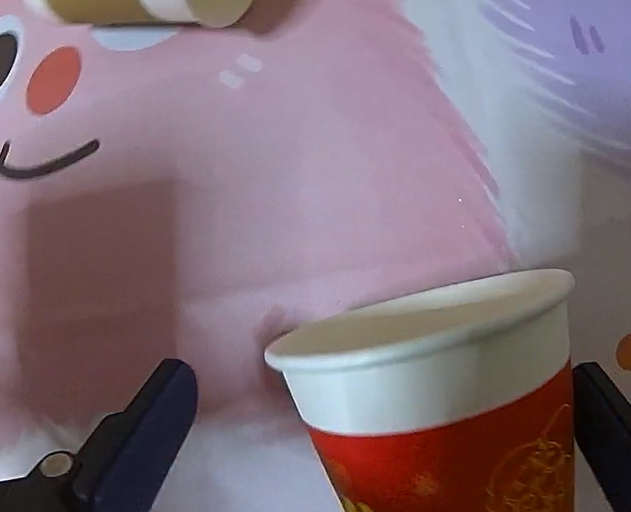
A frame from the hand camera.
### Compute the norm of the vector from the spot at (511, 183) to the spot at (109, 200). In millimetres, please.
Around 147 mm.

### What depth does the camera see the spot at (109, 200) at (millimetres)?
Around 168 mm.

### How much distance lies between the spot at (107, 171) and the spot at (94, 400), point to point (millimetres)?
Around 88 mm.

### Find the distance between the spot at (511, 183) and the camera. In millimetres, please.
Around 145 mm.

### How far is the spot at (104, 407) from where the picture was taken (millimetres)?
Around 159 mm.

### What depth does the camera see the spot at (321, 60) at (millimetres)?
Around 160 mm.

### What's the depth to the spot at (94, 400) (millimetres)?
Around 160 mm.

